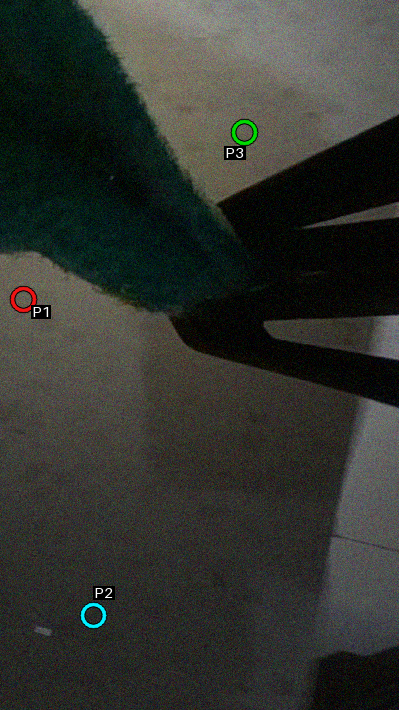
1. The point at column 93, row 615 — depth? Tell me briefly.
Looks like 0.144 m.
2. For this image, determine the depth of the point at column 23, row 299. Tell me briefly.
Approximately 0.154 m.
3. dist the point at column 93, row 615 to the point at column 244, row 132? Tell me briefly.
roughly 0.097 m
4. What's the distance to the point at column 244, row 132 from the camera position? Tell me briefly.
It's 0.167 m away.
